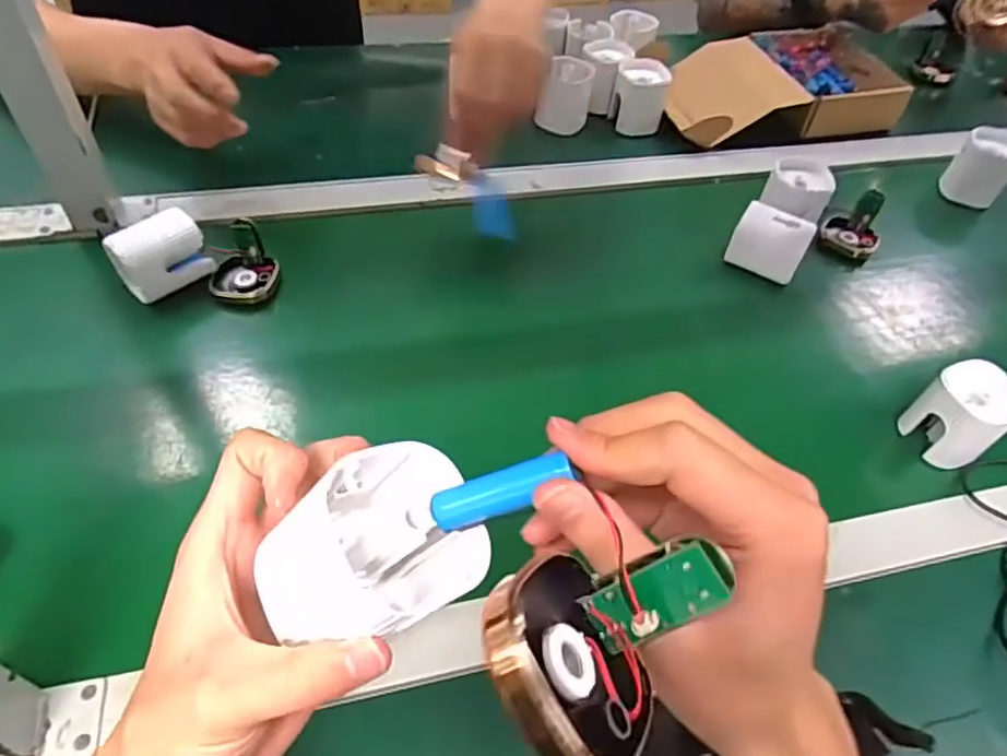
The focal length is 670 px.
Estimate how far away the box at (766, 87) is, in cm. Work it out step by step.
Endpoints: (664, 111), (912, 87)
Actual size ≈ 31.1 cm
Apparent size = √((912 − 664)² + (111 − 87)²) = 249 px
Distance from the camera = focal length × actual size / apparent size = 670 × 31.1 / 249 = 83.7 cm
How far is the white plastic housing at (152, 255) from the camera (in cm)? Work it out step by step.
Endpoints: (118, 275), (202, 233)
Actual size ≈ 7.8 cm
Apparent size = √((202 − 118)² + (275 − 233)²) = 94 px
Distance from the camera = focal length × actual size / apparent size = 670 × 7.8 / 94 = 55.6 cm
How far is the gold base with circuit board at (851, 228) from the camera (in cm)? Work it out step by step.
Endpoints: (863, 192), (863, 262)
Actual size ≈ 7.2 cm
Apparent size = 262 − 192 = 70 px
Distance from the camera = focal length × actual size / apparent size = 670 × 7.2 / 70 = 68.9 cm
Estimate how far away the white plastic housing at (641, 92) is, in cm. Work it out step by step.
Endpoints: (641, 58), (641, 137)
Actual size ≈ 9.1 cm
Apparent size = 137 − 58 = 79 px
Distance from the camera = focal length × actual size / apparent size = 670 × 9.1 / 79 = 77.2 cm
